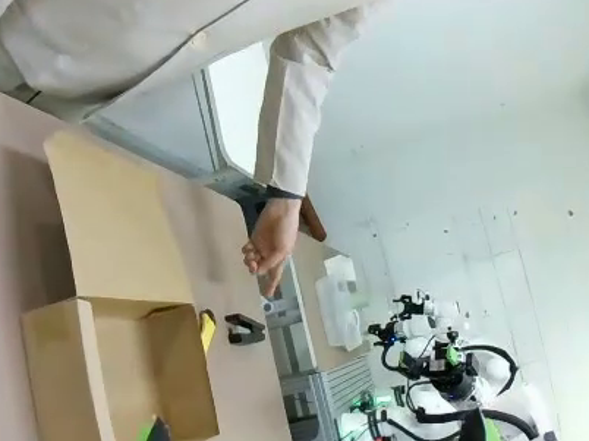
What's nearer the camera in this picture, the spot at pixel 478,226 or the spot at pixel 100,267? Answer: It looks like the spot at pixel 100,267 is nearer.
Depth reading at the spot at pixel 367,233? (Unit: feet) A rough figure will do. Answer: Roughly 11 ft.
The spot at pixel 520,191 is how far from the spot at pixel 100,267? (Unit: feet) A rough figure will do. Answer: About 10 ft.
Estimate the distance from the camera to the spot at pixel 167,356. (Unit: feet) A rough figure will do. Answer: Around 2 ft.
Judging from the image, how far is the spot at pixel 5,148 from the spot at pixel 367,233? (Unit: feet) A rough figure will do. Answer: Looks like 10 ft.
